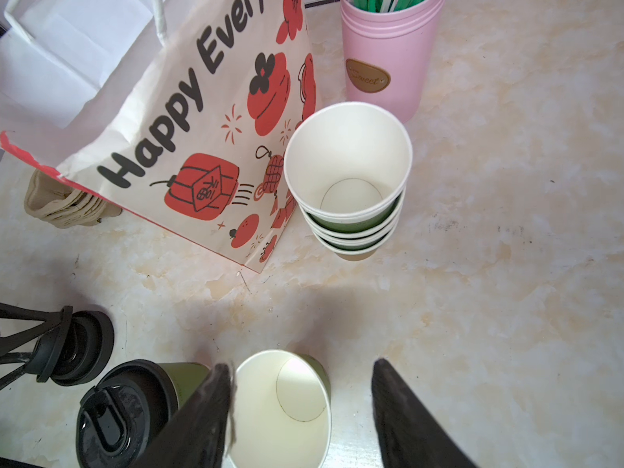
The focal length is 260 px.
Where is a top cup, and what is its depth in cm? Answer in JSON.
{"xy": [348, 156], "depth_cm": 24.3}
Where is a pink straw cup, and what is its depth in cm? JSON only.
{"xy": [387, 41], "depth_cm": 26.1}
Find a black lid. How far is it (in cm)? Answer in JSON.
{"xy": [127, 408], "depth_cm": 21.5}
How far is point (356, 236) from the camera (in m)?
0.201
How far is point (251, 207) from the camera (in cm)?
24.1
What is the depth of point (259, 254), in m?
0.318
